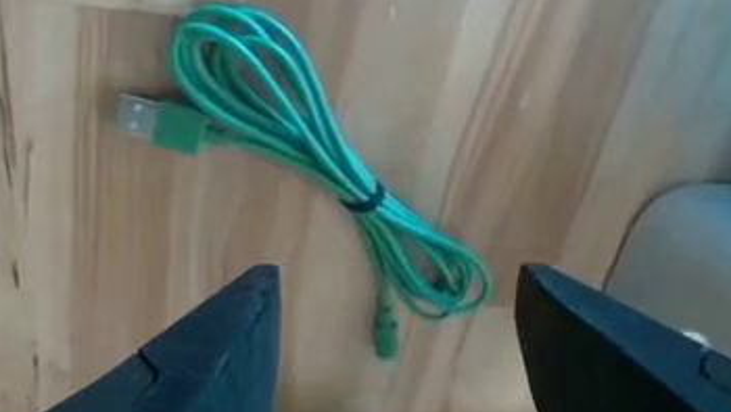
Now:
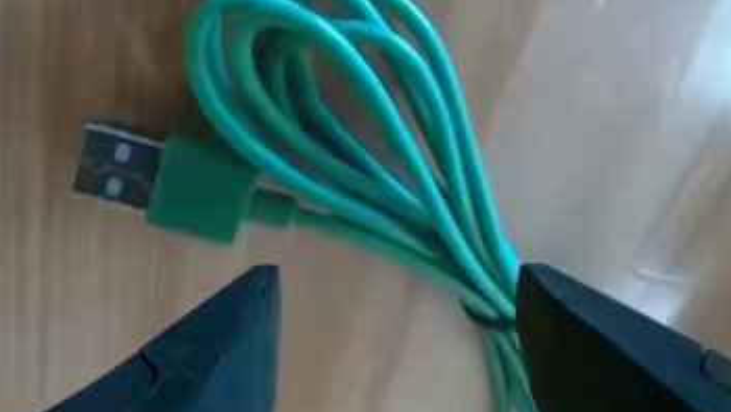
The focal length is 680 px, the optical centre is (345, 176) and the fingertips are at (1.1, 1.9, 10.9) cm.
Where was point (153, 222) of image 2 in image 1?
[154, 144]
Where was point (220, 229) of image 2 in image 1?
[189, 147]
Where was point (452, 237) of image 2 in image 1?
[316, 149]
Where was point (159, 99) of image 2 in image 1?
[157, 78]
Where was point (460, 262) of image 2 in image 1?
[326, 166]
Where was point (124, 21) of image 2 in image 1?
[137, 42]
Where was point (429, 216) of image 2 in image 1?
[302, 138]
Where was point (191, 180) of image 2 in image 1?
[174, 122]
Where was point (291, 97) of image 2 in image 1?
[224, 76]
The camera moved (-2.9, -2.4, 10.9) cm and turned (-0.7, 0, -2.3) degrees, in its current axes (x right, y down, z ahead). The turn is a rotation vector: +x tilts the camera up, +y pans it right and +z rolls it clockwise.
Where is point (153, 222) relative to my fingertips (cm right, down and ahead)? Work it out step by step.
Match in image 1: (154, 144)
Lens distortion: small
Corrected for the turn = (154, 144) rotated by (0.7, 0, 2.3) degrees = (155, 128)
Disparity in y = 128 - 222 = -94 px
Pixels from centre = 128 - 176 = -48 px
Depth = (focal length * move down - pixels from centre * move ahead) / disparity = (680 * (-2.4) - (-48) * 10.9) / (-94) = (-1632 - (-523.2)) / (-94) = -1108.8 / (-94) = 11.8 cm
Right of the camera = (x - centre x) * depth / focal length = (153 - 345) * 11.8 / 680 = -3.3 cm
Down from the camera = (y - centre y) * depth / focal length = (222 - 176) * 11.8 / 680 = 0.8 cm
From the fingertips = (right, down, depth) - fingertips = (-3.3, 0.8, 11.8) - (1.1, 1.9, 10.9) = (-4.4, -1.1, 0.9) cm
Is that point where the fingertips would close? maybe
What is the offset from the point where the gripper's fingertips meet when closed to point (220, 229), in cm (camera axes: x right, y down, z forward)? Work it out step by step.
Match in image 1: (189, 147)
Lens distortion: small
Corrected for the turn = (189, 147) rotated by (0.7, 0, 2.3) degrees = (190, 132)
Disparity in y = 132 - 229 = -97 px
Pixels from centre = 132 - 176 = -44 px
Depth = (focal length * move down - pixels from centre * move ahead) / disparity = (680 * (-2.4) - (-44) * 10.9) / (-97) = (-1632 - (-479.6)) / (-97) = -1152.4 / (-97) = 11.9 cm
Right of the camera = (x - centre x) * depth / focal length = (220 - 345) * 11.9 / 680 = -2.2 cm
Down from the camera = (y - centre y) * depth / focal length = (229 - 176) * 11.9 / 680 = 0.9 cm
From the fingertips = (right, down, depth) - fingertips = (-2.2, 0.9, 11.9) - (1.1, 1.9, 10.9) = (-3.3, -1.0, 1.0) cm
Is that point where the fingertips would close? maybe
